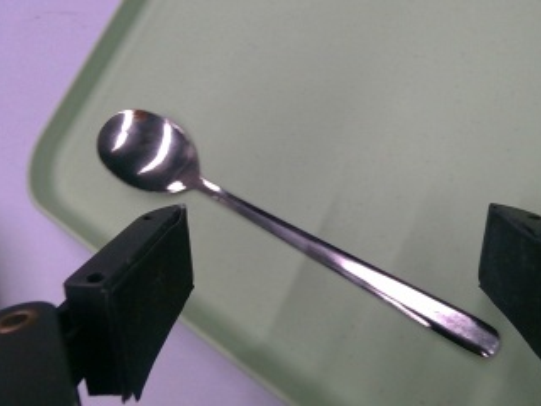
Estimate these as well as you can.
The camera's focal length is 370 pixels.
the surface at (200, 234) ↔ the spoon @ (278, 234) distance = 3.8 centimetres
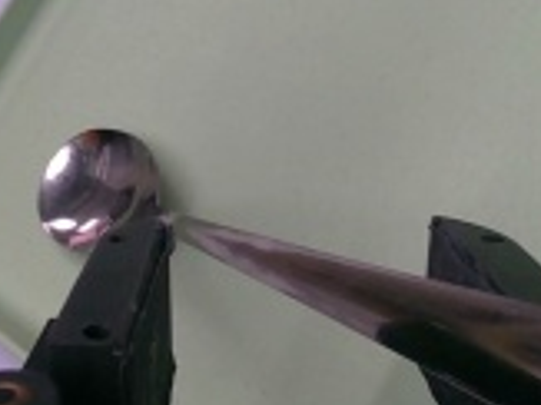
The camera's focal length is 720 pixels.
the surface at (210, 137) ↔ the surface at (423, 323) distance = 12.9 centimetres
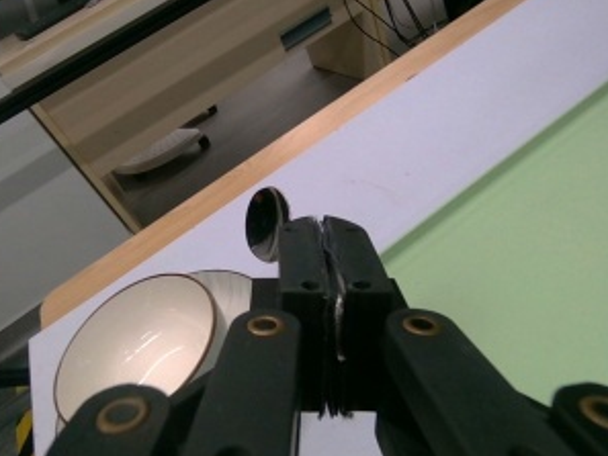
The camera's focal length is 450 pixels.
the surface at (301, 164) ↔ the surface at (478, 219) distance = 20.6 centimetres
